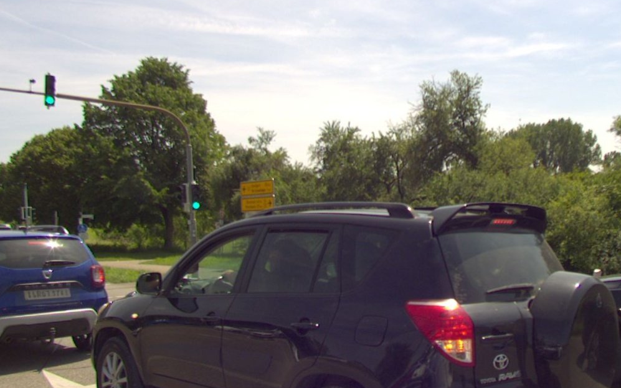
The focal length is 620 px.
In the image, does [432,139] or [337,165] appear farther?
[337,165]

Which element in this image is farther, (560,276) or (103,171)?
(103,171)

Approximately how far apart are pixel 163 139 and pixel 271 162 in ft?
47.9

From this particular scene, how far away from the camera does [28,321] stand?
729 centimetres

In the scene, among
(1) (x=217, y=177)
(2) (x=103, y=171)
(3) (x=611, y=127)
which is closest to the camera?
(3) (x=611, y=127)

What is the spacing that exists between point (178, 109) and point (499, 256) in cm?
4646

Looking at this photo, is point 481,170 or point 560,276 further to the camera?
point 481,170

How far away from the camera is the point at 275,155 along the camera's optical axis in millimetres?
39445

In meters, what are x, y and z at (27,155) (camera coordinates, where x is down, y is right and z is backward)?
(-2.85, -21.97, -50.77)

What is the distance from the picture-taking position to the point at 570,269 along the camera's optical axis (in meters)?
3.16

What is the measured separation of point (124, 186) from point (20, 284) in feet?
125

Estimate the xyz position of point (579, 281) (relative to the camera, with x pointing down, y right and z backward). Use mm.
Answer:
(426, 1358, -3016)

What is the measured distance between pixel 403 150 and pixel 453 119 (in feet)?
9.41

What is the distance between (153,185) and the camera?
148 ft

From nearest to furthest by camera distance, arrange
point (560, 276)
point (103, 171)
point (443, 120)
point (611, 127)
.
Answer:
1. point (560, 276)
2. point (611, 127)
3. point (443, 120)
4. point (103, 171)

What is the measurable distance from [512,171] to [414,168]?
3.74 m

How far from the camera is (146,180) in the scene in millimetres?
46672

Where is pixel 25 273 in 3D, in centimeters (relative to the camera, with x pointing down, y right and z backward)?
(90, -324, -736)

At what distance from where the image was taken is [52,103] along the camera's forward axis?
1881cm

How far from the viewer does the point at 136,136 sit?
1786 inches

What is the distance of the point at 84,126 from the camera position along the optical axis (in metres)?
48.5

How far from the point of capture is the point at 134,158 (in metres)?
47.4

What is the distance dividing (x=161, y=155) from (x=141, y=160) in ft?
8.66
